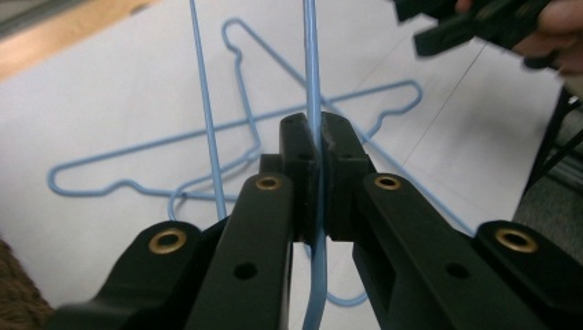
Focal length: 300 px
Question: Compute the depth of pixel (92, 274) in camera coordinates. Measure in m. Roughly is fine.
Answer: approximately 0.23 m

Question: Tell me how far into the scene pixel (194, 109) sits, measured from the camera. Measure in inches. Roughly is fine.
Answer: approximately 13 in

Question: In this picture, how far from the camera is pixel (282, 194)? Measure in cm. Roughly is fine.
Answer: approximately 8 cm

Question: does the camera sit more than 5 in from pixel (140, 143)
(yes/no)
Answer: yes

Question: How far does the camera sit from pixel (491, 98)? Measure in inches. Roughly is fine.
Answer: approximately 14 in

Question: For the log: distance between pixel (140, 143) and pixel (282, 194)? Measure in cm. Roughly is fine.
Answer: approximately 26 cm

